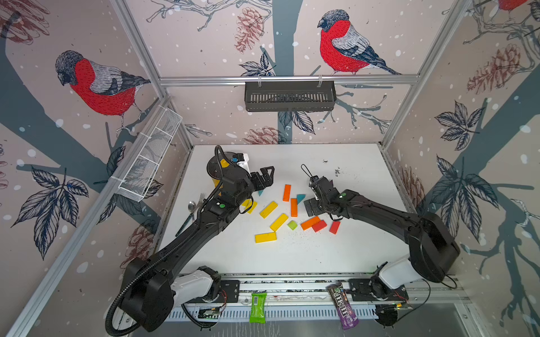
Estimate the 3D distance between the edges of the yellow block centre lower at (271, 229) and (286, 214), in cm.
9.6
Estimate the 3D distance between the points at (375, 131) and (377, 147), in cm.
9.8
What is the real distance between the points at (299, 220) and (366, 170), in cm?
47.8
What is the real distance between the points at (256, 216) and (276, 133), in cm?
51.3
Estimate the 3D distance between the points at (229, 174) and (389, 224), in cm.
44.2
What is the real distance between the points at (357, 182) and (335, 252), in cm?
38.9
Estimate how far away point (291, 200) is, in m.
0.979
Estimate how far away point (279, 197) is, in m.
0.999
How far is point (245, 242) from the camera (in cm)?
86.5
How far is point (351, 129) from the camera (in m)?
1.201
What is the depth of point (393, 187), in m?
1.048
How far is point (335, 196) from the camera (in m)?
0.684
